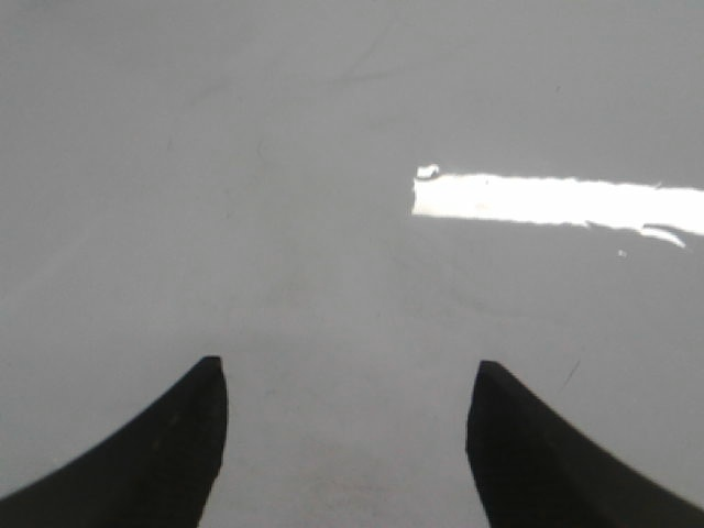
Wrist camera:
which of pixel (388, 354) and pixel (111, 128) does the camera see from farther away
Pixel (111, 128) lies farther out.
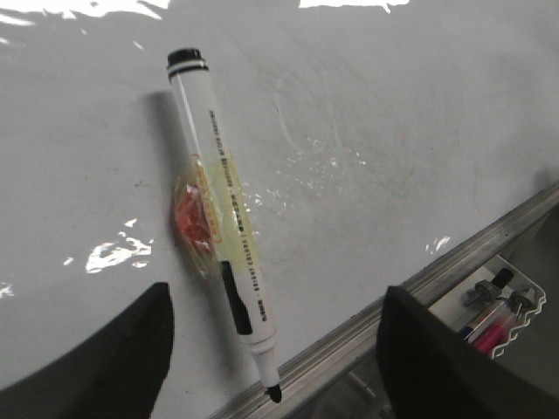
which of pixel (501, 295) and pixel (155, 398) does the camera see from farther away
Pixel (501, 295) lies farther out.
